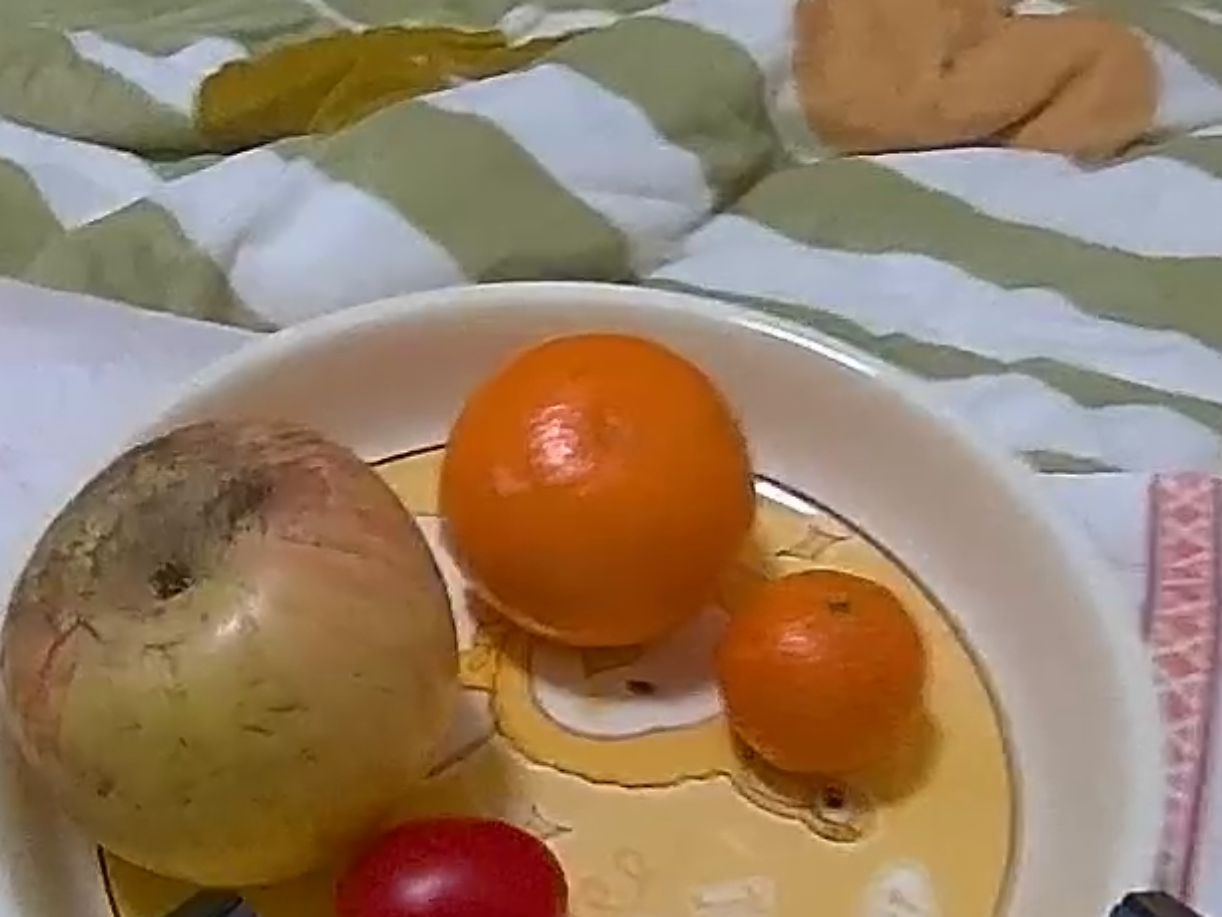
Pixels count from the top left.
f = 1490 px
Prompt: Would turning the camera right swing it toward or away from the apple?
Response: away from

Prompt: To crop the small mandarin at column 818, row 666 out of this picture while leaving the cherry tomato at column 449, row 906 in, which edge, right or left, should the crop come from?
Response: right

Prompt: If both were moved onto an empty tray, which would take up more of its surface, the apple or the small mandarin at column 818, row 666?
Response: the apple

Prompt: From the camera's view, to catch the small mandarin at column 818, row 666 before it topples sideways into the cherry tomato at column 449, row 906, put the support on its right or left side?
Response: left

Prompt: If the apple gets towed away from the middle of the image, which side goes first, left or right?
Response: left

Prompt: Which would less easily pass through a narrow gap, the apple or the small mandarin at column 818, row 666?
Response: the apple

